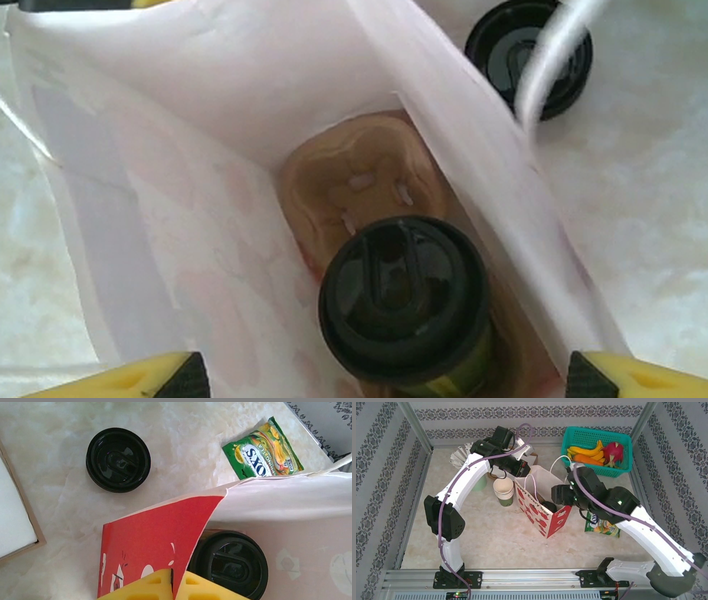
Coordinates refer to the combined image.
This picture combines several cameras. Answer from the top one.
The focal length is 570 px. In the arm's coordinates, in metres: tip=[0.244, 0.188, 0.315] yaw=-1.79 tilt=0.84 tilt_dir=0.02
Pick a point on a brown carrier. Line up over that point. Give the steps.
Brown carrier: at (356, 182)
Where the gripper would land: (498, 378)
Error right in the picture ~ -0.096 m
Error up in the picture ~ 0.136 m
Picture right, in the arm's axes = (cos(yaw), sin(yaw)) = (cos(-1.79), sin(-1.79)) = (-0.217, -0.976)
Picture up, in the arm's axes = (-sin(yaw), cos(yaw)) = (0.976, -0.217)
Move = error right * picture right + error up * picture up = -0.096 * (-0.217, -0.976) + 0.136 * (0.976, -0.217) = (0.154, 0.064) m
Target = tip + move = (0.244, 0.188) + (0.154, 0.064) = (0.398, 0.252) m
Distance to move = sqrt(0.154**2 + 0.064**2) = 0.167 m
Lined up before moving (within 0.02 m)? 0.167 >= 0.02, so no
